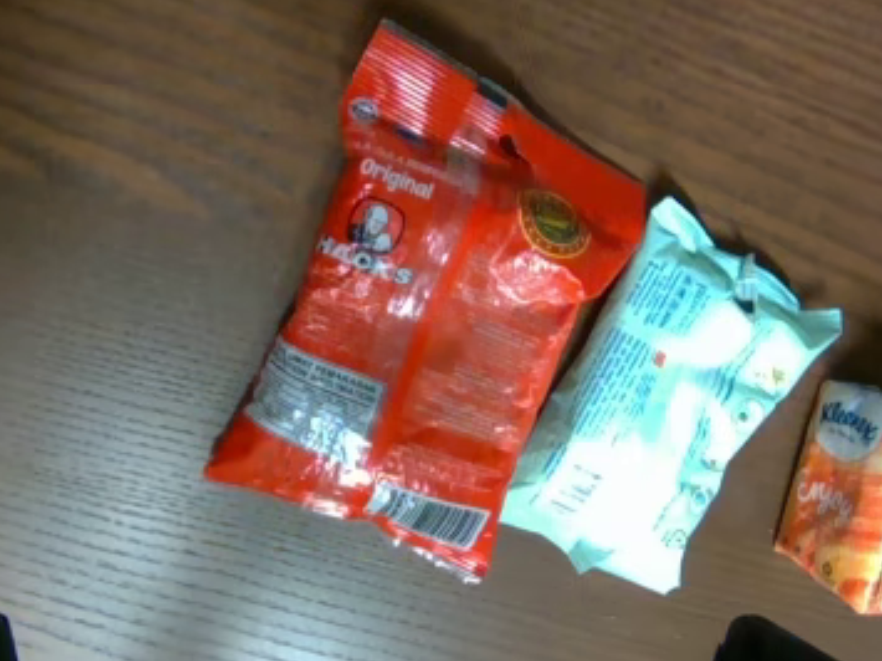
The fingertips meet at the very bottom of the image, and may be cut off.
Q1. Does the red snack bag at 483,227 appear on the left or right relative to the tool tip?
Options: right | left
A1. right

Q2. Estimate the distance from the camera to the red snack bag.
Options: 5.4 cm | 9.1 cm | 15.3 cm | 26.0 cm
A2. 26.0 cm

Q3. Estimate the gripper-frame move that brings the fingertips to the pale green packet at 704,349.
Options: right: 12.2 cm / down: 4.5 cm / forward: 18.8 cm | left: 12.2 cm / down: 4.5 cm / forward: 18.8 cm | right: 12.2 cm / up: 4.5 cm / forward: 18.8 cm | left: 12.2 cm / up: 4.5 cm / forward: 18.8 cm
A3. right: 12.2 cm / down: 4.5 cm / forward: 18.8 cm

